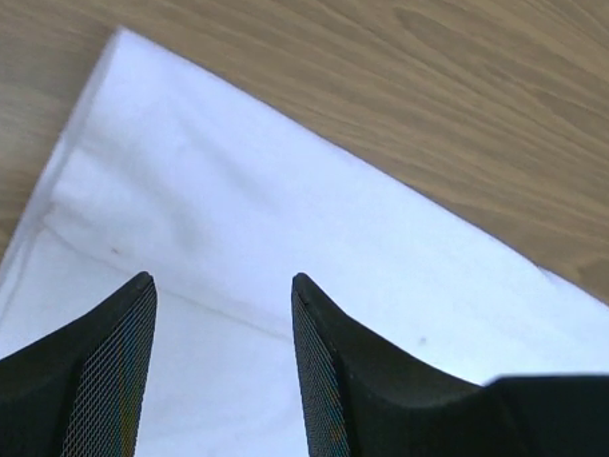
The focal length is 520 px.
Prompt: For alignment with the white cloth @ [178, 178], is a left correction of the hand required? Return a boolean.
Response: true

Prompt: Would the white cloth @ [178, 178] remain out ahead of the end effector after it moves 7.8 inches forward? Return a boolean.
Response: false

